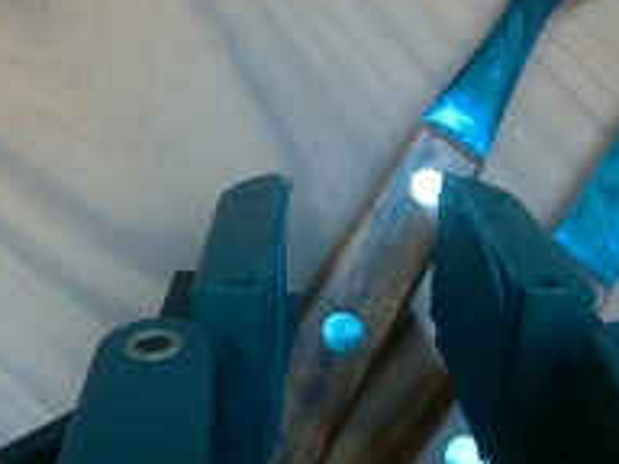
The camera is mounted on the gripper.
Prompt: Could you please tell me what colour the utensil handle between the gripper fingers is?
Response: The handle is brown.

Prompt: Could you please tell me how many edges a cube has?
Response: A cube has twelve edges.

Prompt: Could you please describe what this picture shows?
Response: Two dark gripper fingers are positioned around the wooden handle of a metal utensil, with another similar utensil beside it on a pale, streaked surface.

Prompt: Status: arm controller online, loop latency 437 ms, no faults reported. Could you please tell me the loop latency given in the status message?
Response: 437 ms

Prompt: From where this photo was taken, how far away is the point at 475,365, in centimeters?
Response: 8.1 centimetres

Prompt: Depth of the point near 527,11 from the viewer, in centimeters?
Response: 13.2 centimetres

